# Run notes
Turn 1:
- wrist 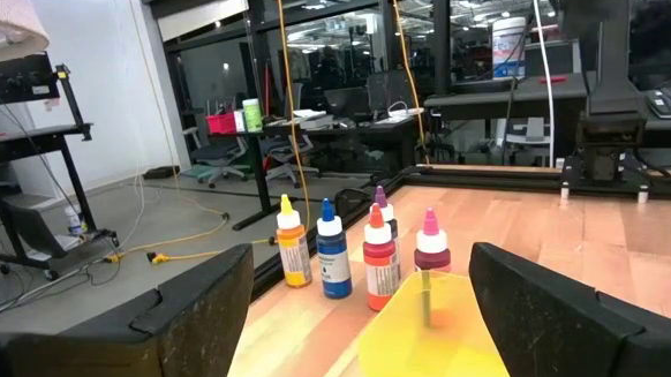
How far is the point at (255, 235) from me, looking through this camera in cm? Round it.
302 cm

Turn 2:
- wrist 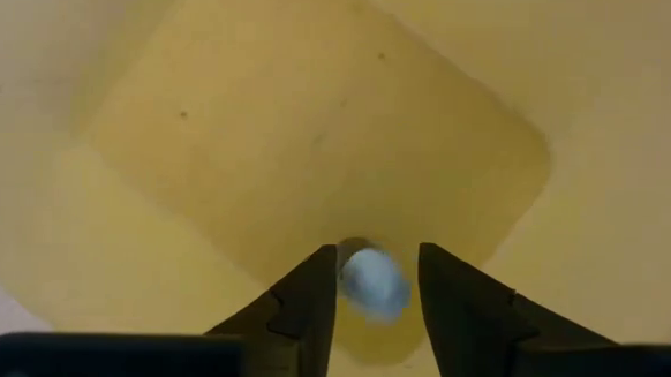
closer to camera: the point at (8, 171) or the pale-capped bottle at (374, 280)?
the pale-capped bottle at (374, 280)

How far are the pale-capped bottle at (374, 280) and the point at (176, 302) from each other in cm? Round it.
8 cm

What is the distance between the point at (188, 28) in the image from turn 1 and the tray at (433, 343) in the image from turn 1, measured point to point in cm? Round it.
575 cm

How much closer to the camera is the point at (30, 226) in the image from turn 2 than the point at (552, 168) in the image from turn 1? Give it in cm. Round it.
67 cm

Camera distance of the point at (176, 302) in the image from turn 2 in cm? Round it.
14 cm

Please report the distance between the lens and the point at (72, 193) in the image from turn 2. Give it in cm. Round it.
14 cm

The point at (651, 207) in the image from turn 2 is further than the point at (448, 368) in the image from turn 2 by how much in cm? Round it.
6 cm

